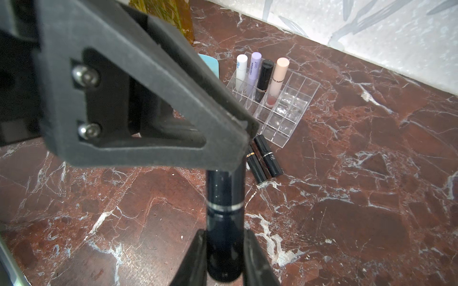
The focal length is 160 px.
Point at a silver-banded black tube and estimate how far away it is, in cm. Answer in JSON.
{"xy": [225, 183], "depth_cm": 7.8}
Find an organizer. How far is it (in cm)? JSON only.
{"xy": [279, 119], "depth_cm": 31.9}
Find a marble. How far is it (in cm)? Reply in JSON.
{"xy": [352, 221], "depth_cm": 25.3}
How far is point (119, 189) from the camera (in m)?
0.289
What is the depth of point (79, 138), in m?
0.067
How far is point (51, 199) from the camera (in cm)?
28.6
